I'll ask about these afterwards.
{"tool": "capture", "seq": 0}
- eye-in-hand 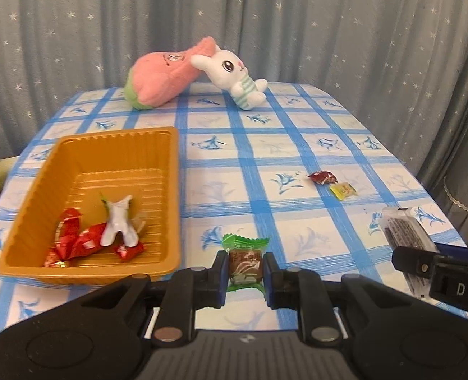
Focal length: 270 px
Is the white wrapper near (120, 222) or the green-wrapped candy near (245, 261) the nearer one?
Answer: the green-wrapped candy
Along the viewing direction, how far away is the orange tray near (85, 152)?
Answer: 40.2 centimeters
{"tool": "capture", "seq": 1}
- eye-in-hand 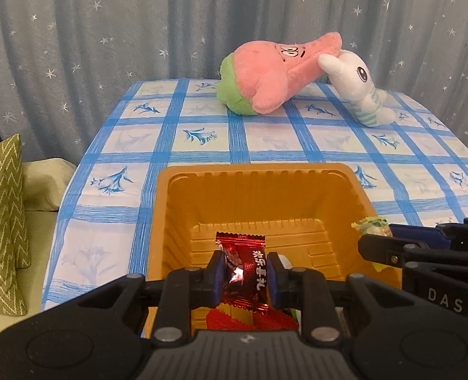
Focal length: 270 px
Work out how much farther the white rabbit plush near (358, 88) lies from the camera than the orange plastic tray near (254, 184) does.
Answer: 12.4 centimeters
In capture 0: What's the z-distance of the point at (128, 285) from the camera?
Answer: 8.7 centimeters
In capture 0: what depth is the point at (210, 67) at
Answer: 54.6 centimeters
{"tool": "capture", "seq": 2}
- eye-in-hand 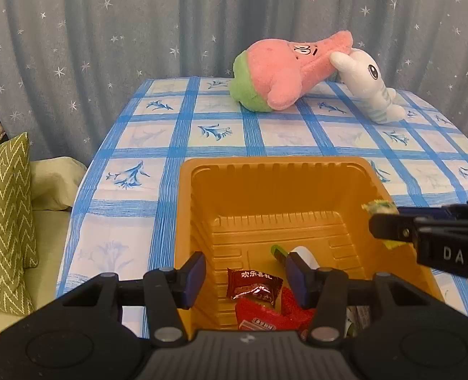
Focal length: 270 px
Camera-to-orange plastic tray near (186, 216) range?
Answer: 22.5 centimeters
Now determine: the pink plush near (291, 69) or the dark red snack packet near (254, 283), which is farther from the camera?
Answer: the pink plush
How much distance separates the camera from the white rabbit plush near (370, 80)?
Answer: 40.4 centimeters
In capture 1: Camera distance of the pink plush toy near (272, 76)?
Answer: 41.0 centimeters
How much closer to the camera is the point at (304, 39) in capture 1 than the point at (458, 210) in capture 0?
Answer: 44.7 centimeters
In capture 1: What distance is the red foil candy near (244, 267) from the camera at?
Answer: 15.3 centimeters
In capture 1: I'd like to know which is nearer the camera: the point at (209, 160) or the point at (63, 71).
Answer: the point at (209, 160)
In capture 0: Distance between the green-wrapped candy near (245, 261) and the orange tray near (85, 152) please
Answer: 38.2 centimeters
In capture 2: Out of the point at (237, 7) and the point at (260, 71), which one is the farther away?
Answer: the point at (237, 7)
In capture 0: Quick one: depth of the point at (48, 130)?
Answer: 53.2 centimeters
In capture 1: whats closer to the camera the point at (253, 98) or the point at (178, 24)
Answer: the point at (253, 98)
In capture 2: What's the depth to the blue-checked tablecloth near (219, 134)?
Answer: 43.1 centimeters
